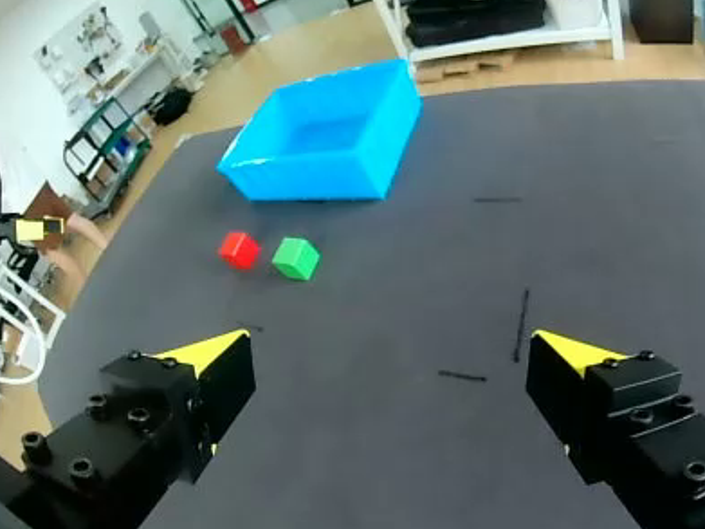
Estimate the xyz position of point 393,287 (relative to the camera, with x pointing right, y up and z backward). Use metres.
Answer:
(0.036, -0.021, -0.334)

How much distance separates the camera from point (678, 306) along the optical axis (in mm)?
195

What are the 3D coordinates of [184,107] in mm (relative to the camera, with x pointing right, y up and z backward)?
(-1852, 1589, -3572)

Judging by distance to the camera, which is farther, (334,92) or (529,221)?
(334,92)

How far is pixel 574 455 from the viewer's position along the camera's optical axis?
2.91 inches

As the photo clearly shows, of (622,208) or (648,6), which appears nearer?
(622,208)

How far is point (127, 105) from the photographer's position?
3.73m

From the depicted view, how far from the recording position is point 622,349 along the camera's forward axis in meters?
0.21

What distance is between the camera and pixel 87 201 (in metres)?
3.50

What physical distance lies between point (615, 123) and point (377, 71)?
0.29 metres

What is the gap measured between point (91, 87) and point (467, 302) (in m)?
5.11

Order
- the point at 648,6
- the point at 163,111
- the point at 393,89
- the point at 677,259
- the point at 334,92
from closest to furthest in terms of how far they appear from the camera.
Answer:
the point at 677,259 < the point at 393,89 < the point at 334,92 < the point at 648,6 < the point at 163,111

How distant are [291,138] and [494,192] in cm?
34.3

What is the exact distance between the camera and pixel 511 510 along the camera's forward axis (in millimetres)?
192

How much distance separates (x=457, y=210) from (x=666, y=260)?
19.5 centimetres

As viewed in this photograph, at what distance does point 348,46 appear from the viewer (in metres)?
2.49

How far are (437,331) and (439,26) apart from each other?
71.83 inches

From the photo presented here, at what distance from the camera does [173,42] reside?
12.461 ft

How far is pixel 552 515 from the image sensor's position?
0.18m

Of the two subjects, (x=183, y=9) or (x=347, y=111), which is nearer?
(x=347, y=111)

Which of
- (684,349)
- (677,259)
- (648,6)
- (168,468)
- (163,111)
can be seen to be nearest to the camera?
(168,468)

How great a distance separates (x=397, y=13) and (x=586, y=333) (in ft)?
6.33

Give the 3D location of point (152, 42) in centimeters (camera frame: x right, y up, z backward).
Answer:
(-257.6, 254.8, -363.6)
